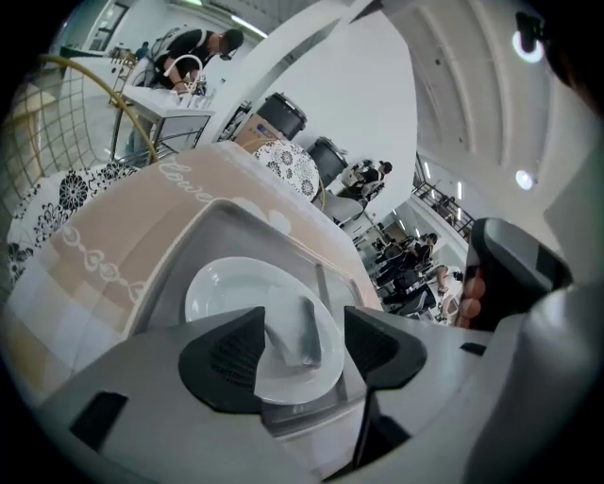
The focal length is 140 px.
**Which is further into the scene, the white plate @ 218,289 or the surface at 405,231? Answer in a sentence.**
Of the two, the white plate @ 218,289 and the surface at 405,231, the farther is the surface at 405,231.

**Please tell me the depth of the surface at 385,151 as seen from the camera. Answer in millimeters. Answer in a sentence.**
Measured from the camera, the surface at 385,151 is 2345 millimeters away.

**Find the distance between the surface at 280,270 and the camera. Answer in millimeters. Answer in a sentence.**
The distance between the lens and the surface at 280,270 is 153 millimeters.

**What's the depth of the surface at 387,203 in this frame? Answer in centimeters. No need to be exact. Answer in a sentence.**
The surface at 387,203 has a depth from the camera of 331 centimeters.

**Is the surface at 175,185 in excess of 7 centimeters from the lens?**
yes

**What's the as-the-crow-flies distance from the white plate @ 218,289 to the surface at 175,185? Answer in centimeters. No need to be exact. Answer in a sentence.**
The 3D distance between the white plate @ 218,289 and the surface at 175,185 comes to 15 centimeters.

